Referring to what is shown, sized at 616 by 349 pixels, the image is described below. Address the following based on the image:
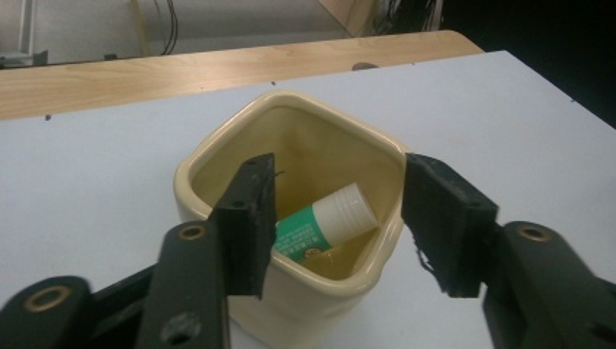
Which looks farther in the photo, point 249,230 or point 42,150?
point 42,150

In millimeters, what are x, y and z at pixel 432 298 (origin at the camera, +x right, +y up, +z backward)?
(86, -86, -218)

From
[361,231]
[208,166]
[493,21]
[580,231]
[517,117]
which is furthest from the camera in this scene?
[493,21]

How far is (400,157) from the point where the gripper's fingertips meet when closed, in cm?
4.6

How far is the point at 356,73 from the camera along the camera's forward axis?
383mm

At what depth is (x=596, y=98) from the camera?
861 millimetres

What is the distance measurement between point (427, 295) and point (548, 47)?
106.5 cm

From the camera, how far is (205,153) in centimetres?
12.2

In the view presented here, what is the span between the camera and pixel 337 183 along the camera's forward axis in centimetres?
17.8

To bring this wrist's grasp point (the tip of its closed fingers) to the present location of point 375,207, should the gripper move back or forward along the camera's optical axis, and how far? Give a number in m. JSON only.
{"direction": "forward", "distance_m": 0.054}

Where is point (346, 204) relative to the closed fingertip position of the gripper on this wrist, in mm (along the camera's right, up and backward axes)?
(9, -13, -45)

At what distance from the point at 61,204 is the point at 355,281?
8.51 inches

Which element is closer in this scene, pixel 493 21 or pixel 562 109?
pixel 562 109

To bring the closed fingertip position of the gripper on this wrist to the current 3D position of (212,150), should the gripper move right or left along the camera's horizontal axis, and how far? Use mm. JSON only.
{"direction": "left", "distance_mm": 48}

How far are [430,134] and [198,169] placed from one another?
27.7cm

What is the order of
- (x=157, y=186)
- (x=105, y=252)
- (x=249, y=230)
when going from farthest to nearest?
(x=157, y=186) → (x=105, y=252) → (x=249, y=230)

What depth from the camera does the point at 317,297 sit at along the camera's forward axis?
102 millimetres

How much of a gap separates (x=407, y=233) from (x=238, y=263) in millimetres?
199

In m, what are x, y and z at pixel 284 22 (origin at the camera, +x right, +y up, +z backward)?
(-0.134, 0.846, -1.749)

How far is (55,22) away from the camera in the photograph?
1452 millimetres

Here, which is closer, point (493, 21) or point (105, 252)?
point (105, 252)

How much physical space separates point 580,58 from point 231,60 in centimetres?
100.0

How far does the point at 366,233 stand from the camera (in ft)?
0.530

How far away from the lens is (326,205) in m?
0.160

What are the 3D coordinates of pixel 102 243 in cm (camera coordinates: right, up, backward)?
(-13.3, -4.4, -20.2)

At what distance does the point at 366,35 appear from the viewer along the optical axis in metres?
1.643

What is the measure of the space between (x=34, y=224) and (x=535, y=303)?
0.859 ft
